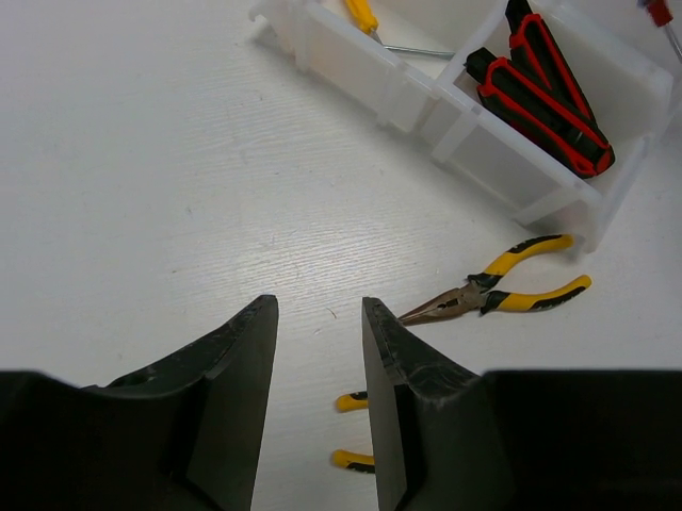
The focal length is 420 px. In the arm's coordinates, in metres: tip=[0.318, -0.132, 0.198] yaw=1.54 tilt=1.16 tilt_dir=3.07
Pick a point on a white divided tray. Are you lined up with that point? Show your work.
White divided tray: pixel (422, 96)
Spot straight below the gripper: (302, 345)
Gap right in the picture ~ 0.082 m
Gap up in the picture ~ 0.177 m
Picture right, in the arm's axes = (cos(yaw), sin(yaw)) = (cos(1.54), sin(1.54)) = (0.031, 1.000)
Picture up, in the arm's axes = (-sin(yaw), cos(yaw)) = (-1.000, 0.031)
Move = gap right * picture right + gap up * picture up = 0.082 * (0.031, 1.000) + 0.177 * (-1.000, 0.031) = (-0.174, 0.087) m
New position = tip + move = (0.318, -0.132) + (-0.174, 0.087) = (0.144, -0.045) m
Length of the move = sqrt((-0.174)**2 + 0.087**2) = 0.195 m
Lined up (within 0.02 m)? 0.195 >= 0.02, so no
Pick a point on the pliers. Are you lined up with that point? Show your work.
Pliers: pixel (455, 302)
Spot straight below the gripper: (302, 345)
Gap right in the picture ~ 0.120 m
Gap up in the picture ~ 0.034 m
Picture right, in the arm's axes = (cos(yaw), sin(yaw)) = (cos(1.54), sin(1.54)) = (0.031, 1.000)
Picture up, in the arm's axes = (-sin(yaw), cos(yaw)) = (-1.000, 0.031)
Move = gap right * picture right + gap up * picture up = 0.120 * (0.031, 1.000) + 0.034 * (-1.000, 0.031) = (-0.030, 0.121) m
New position = tip + move = (0.318, -0.132) + (-0.030, 0.121) = (0.288, -0.011) m
Length of the move = sqrt((-0.030)**2 + 0.121**2) = 0.125 m
Lined up (within 0.02 m)? 0.125 >= 0.02, so no
